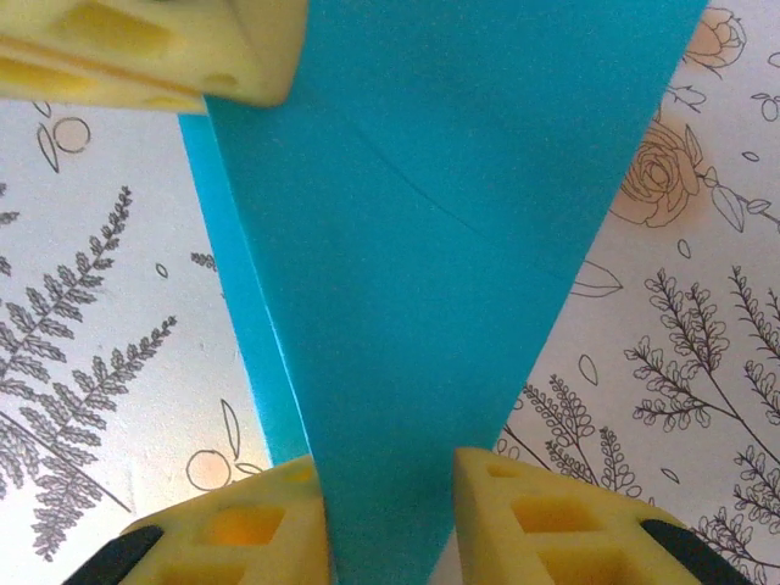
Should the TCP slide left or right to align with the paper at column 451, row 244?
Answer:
right
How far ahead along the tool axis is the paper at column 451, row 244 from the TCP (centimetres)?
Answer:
2.1 centimetres
